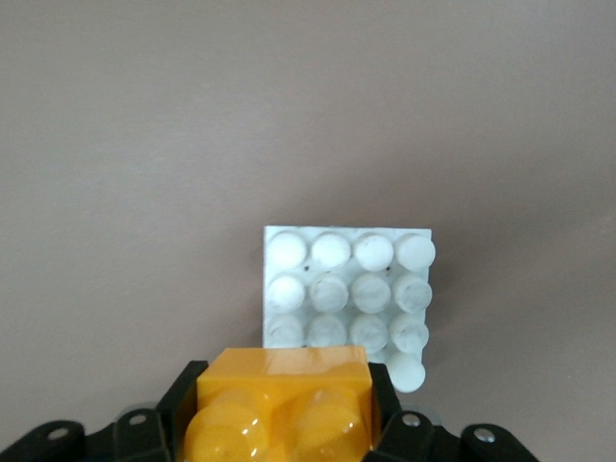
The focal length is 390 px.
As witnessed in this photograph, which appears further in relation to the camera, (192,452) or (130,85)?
(130,85)

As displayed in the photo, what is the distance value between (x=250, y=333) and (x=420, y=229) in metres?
0.157

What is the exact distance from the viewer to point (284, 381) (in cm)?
13.3

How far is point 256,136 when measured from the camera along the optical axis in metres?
0.284

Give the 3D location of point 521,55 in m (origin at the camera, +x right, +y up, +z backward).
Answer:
(0.164, 0.135, -0.293)

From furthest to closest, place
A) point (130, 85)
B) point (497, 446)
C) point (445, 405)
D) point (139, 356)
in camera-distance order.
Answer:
point (445, 405)
point (139, 356)
point (130, 85)
point (497, 446)

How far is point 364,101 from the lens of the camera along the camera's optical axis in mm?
287

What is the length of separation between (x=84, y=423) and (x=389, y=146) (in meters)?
0.322

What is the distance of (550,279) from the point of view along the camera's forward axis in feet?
1.049

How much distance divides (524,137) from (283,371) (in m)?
0.272

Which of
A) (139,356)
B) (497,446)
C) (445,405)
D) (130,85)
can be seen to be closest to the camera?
(497,446)

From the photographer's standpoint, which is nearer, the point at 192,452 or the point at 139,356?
the point at 192,452

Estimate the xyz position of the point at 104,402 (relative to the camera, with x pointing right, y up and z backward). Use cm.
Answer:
(-16.0, -13.5, -30.0)

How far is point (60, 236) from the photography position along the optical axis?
0.281 m

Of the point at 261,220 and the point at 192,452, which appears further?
the point at 261,220

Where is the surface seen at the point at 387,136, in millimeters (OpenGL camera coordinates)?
(61, 72, -292)

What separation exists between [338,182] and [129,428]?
221 millimetres

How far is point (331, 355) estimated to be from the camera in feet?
0.509

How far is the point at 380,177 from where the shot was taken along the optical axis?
0.970ft

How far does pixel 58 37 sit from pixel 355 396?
0.297 metres

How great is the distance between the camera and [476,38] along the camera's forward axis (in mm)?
288

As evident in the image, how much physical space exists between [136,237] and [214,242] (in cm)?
5.7

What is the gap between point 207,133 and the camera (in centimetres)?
28.0
